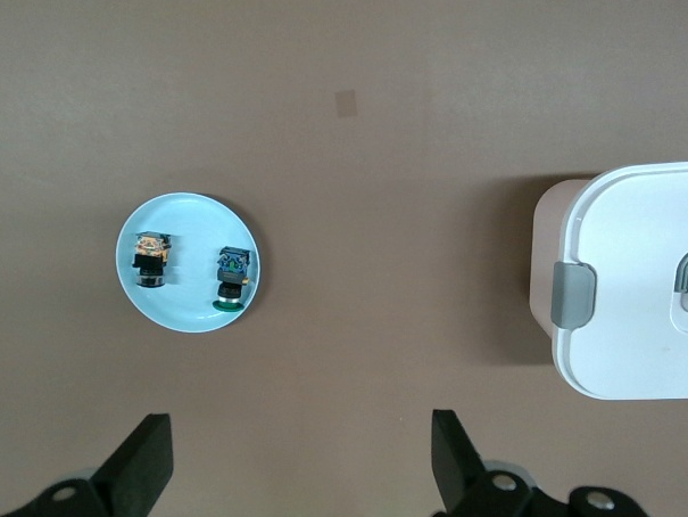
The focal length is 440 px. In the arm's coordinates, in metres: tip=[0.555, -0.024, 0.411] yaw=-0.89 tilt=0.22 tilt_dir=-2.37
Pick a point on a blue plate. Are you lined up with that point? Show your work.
Blue plate: pixel (200, 224)
Going straight down, the gripper lands at: (316, 202)
Gap right in the picture ≈ -0.148 m
Gap up in the picture ≈ -0.021 m
Picture right, in the arm's axes = (cos(yaw), sin(yaw)) = (cos(-0.89), sin(-0.89)) = (0.629, -0.777)
Picture up, in the arm's axes = (-sin(yaw), cos(yaw)) = (0.777, 0.629)
Move = gap right · picture right + gap up · picture up = -0.148 · (0.629, -0.777) + (-0.021) · (0.777, 0.629) = (-0.109, 0.102) m
New position = tip + move = (0.555, -0.024) + (-0.109, 0.102) = (0.446, 0.078) m
Length of the move = √((-0.109)² + 0.102²) = 0.149 m
Lined up (within 0.02 m)? 0.149 ≥ 0.02, so no
